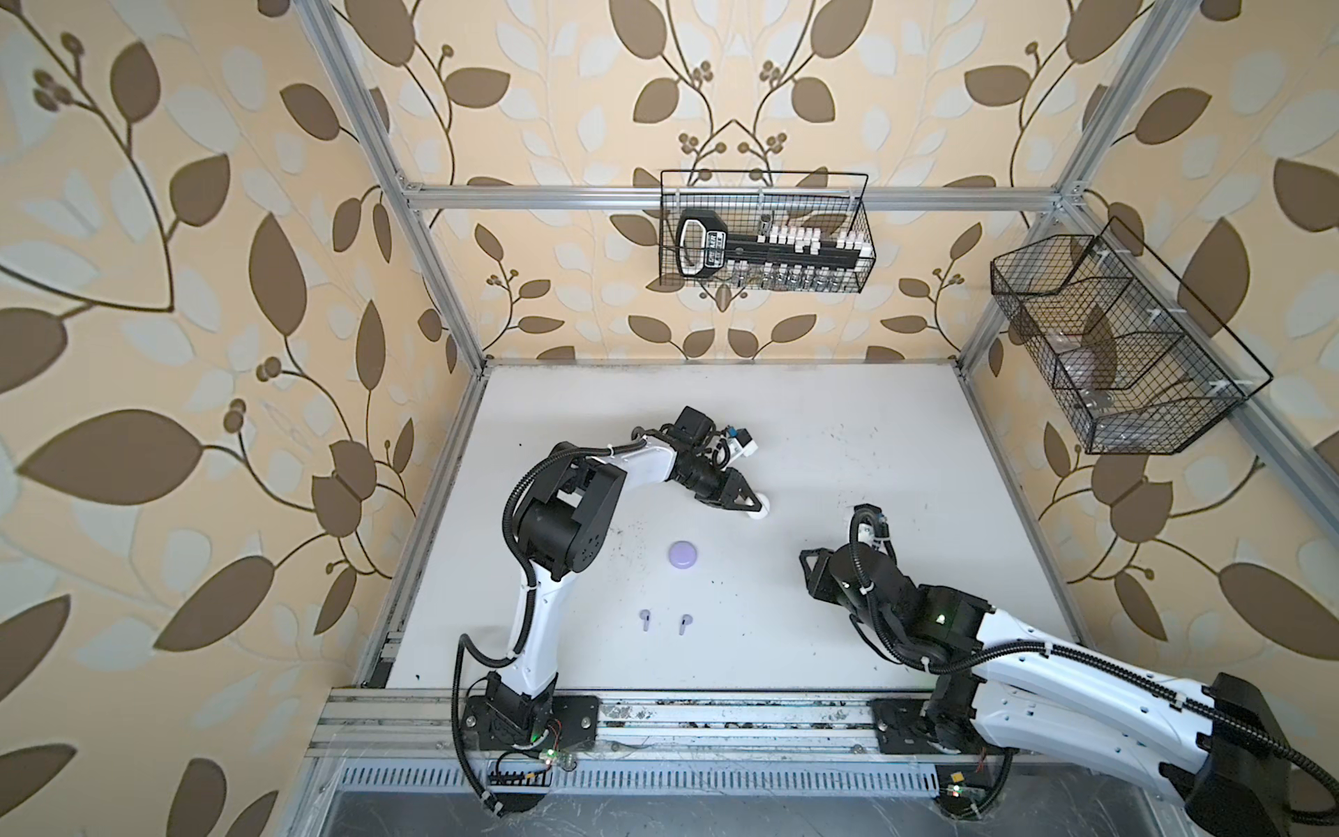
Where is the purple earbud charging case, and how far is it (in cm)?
(680, 554), 91.7 cm
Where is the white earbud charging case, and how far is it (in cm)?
(763, 512), 92.9 cm
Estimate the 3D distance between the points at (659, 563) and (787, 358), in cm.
59.5
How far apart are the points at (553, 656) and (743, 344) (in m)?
0.805
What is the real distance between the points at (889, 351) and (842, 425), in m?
0.270
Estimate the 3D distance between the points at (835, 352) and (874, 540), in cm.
64.3
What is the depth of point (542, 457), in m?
0.535
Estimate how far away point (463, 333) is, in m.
1.185
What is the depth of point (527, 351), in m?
1.251
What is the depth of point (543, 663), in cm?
64.2
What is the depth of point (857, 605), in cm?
60.6
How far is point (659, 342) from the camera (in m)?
1.234
